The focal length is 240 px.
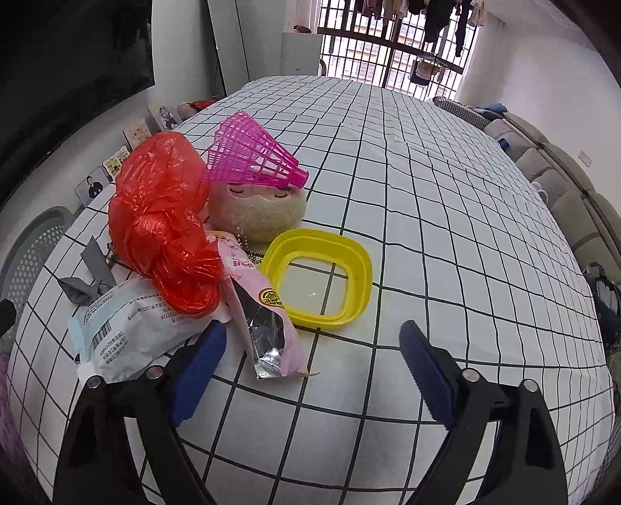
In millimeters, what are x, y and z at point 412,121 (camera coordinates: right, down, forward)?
(241, -341, 459)

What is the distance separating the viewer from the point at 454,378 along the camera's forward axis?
65 millimetres

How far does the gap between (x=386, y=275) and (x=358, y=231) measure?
47 millimetres

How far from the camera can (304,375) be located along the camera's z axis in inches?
4.87

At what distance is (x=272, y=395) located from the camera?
120mm

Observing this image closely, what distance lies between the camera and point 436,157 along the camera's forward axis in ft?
1.11

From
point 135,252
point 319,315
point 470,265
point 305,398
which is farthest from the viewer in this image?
point 470,265

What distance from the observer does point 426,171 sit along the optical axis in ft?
0.97

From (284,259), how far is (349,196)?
0.10 meters

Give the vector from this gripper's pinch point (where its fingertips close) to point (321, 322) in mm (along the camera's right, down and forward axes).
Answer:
(5, -1, 15)

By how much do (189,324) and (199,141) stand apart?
28.8cm

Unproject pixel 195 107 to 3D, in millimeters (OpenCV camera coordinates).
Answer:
(-763, -1033, 1194)

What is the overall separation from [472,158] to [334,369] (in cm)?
50.4

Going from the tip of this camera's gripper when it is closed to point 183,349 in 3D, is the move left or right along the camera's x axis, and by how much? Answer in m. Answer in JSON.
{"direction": "left", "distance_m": 0.052}

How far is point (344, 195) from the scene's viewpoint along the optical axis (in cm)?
23.3

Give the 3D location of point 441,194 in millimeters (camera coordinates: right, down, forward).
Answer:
(168, -90, 265)

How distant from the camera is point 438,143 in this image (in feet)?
1.29

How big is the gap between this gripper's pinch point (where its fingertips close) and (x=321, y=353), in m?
0.02

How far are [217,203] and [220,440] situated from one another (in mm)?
150

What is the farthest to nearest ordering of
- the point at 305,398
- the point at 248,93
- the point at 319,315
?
the point at 248,93, the point at 319,315, the point at 305,398

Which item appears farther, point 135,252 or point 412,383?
point 412,383

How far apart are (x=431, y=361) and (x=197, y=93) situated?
203.7 cm

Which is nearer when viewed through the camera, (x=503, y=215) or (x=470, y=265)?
(x=470, y=265)

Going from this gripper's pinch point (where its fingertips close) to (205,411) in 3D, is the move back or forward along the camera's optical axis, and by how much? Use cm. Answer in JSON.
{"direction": "back", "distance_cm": 2.1}

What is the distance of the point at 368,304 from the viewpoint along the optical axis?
0.16m

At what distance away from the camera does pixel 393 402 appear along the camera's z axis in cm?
12.2

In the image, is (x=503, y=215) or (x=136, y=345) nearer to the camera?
(x=136, y=345)
